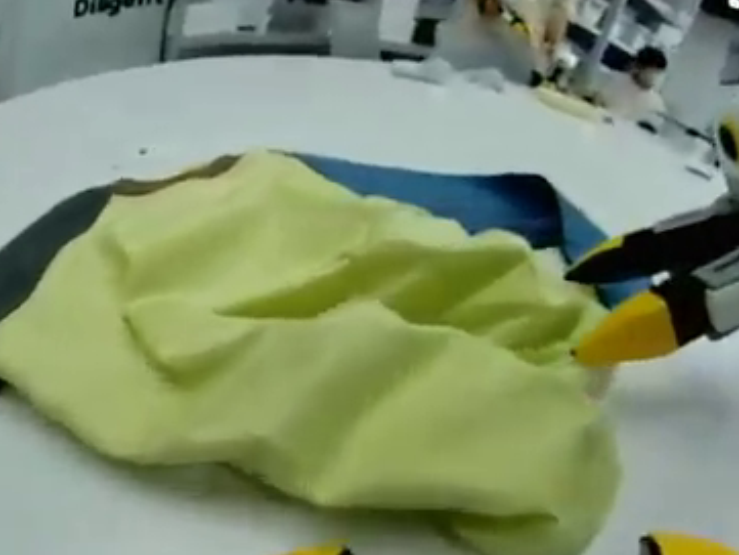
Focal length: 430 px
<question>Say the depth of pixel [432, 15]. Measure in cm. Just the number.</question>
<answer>270</answer>
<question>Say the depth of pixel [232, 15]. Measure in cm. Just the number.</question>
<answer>169</answer>
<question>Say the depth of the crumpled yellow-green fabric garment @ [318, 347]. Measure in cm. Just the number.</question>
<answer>13</answer>
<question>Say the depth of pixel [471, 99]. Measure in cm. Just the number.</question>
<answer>81</answer>
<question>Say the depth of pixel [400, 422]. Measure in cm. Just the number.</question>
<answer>13</answer>
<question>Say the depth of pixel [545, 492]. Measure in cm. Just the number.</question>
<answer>11</answer>
